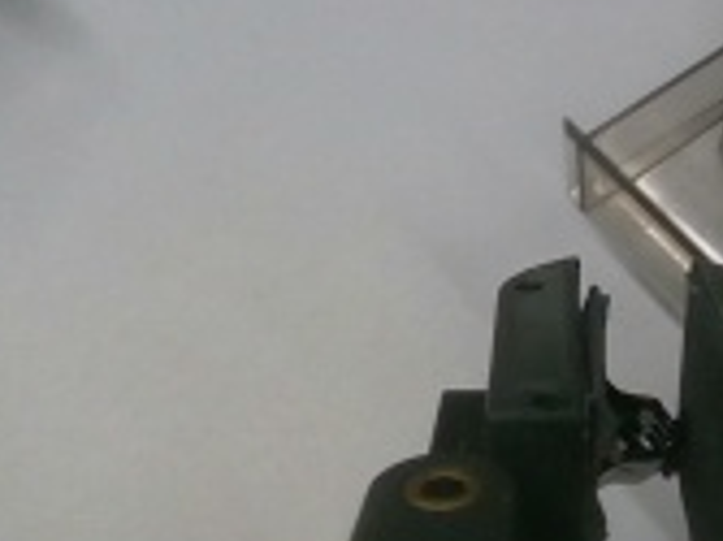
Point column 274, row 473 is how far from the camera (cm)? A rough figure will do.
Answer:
24 cm.
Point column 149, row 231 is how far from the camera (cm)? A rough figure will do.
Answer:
29 cm.
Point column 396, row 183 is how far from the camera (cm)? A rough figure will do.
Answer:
29 cm.
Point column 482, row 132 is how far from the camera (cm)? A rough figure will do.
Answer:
29 cm.
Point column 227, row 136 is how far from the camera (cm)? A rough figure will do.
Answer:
31 cm.
